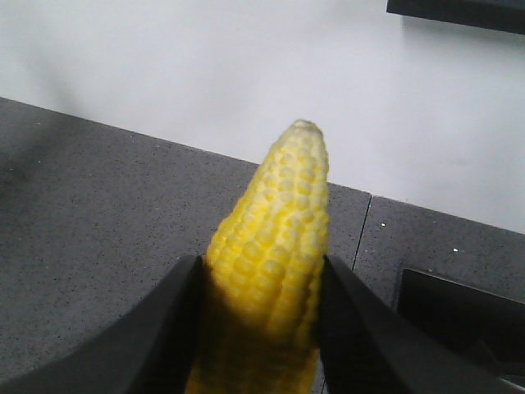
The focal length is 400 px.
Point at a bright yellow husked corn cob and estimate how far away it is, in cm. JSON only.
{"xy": [263, 262], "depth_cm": 10.5}
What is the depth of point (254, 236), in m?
0.108
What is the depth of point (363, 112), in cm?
49.1
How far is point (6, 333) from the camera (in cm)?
48.6
